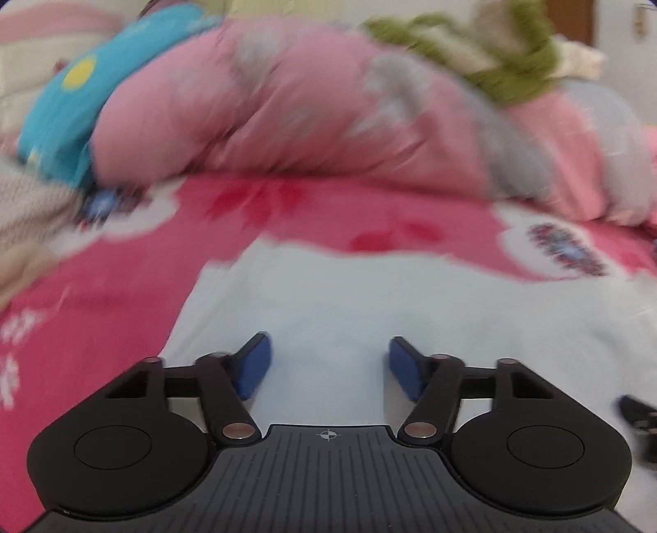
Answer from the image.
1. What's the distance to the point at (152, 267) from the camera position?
~0.221 meters.
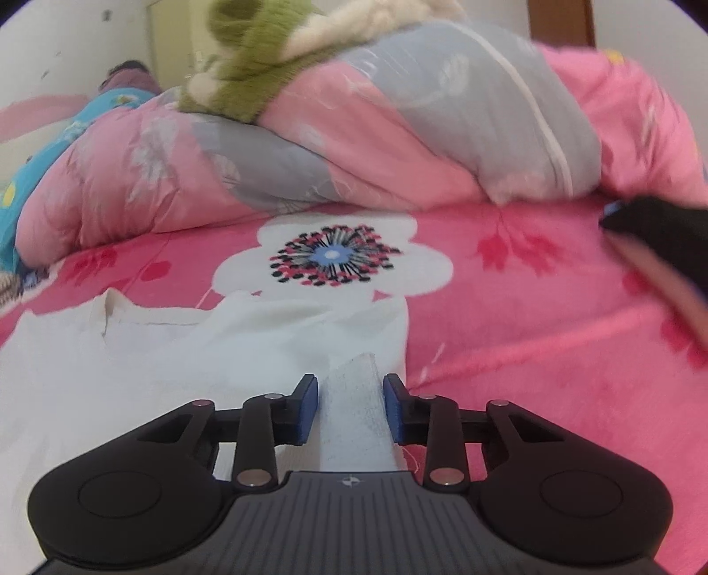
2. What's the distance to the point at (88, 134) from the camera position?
~0.397 meters.
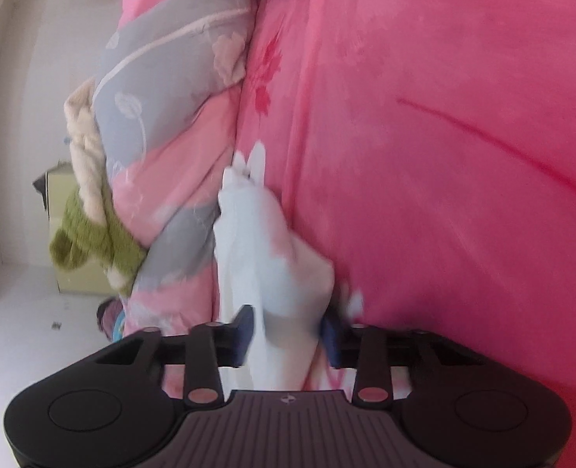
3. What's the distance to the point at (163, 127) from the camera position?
~0.381 meters.
